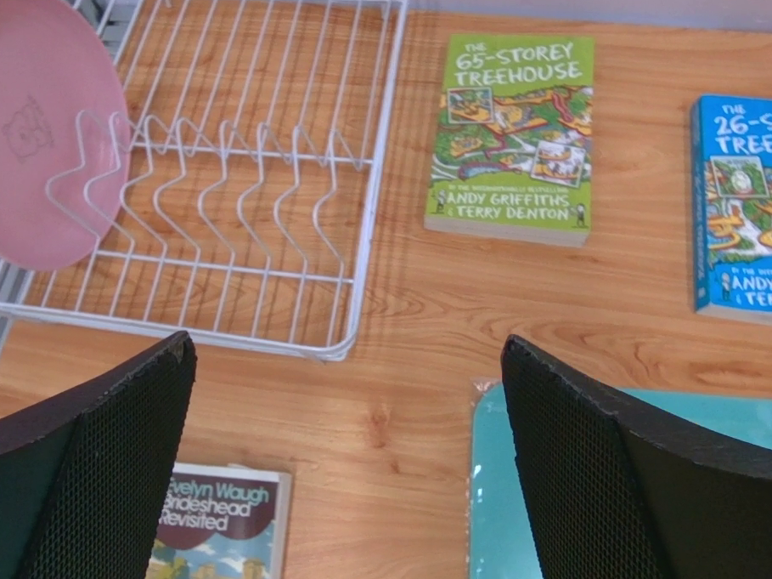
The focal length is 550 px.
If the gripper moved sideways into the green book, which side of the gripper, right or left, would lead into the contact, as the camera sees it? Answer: Right.
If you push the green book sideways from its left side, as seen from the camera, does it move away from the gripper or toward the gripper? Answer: Away from the gripper.
